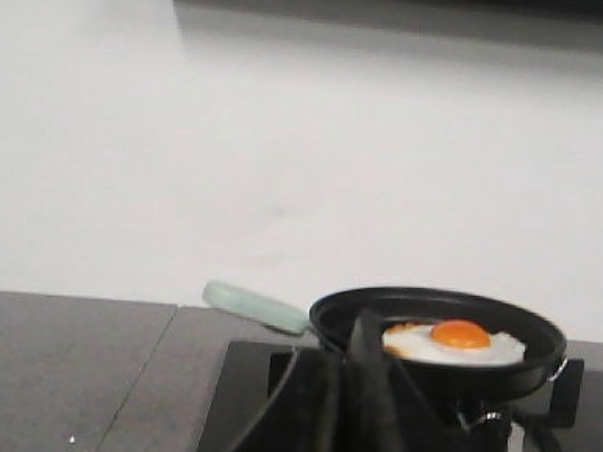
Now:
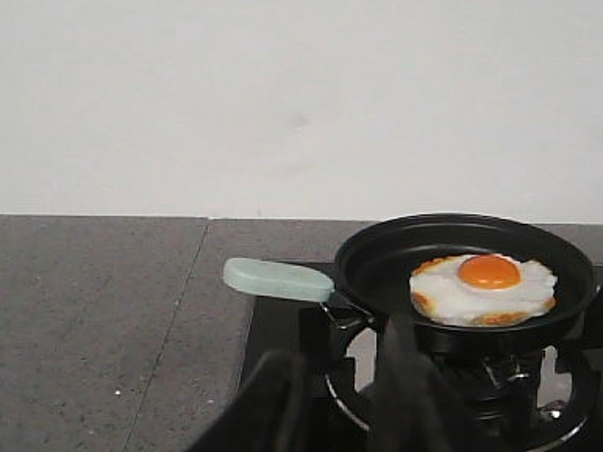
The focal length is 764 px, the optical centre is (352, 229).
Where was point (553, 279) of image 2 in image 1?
[523, 346]
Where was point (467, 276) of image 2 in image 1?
[439, 335]
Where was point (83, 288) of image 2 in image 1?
[44, 351]
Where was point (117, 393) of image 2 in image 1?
[72, 440]
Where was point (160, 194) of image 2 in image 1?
[131, 276]
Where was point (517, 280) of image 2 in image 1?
[488, 344]
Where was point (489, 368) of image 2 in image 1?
[460, 413]
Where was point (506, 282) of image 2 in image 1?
[477, 343]
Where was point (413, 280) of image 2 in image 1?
[386, 336]
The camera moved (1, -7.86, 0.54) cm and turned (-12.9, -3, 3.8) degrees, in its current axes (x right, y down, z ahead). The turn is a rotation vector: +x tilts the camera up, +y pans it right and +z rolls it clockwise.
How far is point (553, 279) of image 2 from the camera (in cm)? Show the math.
Match in image 1: (523, 346)
Lens distortion: small
With the camera's turn undone = (523, 346) rotated by (12.9, 3, -3.8) degrees = (566, 160)
Shift in y = 160 − 279 = -119 px
Pixels from centre = 160 − 229 = -69 px
Depth = (focal length × move down − pixels from centre × move ahead) / shift = (764 × (-7.86) − (-69) × 0.54) / (-119) = (-6005.04 − (-37.26)) / (-119) = -5967.78 / (-119) = 50.1 cm
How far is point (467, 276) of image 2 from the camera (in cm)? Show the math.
Match in image 1: (439, 335)
Lens distortion: small
With the camera's turn undone = (439, 335) rotated by (12.9, 3, -3.8) degrees = (481, 155)
Shift in y = 155 − 276 = -121 px
Pixels from centre = 155 − 229 = -74 px
Depth = (focal length × move down − pixels from centre × move ahead) / shift = (764 × (-7.86) − (-74) × 0.54) / (-121) = (-6005.04 − (-39.96)) / (-121) = -5965.08 / (-121) = 49.3 cm
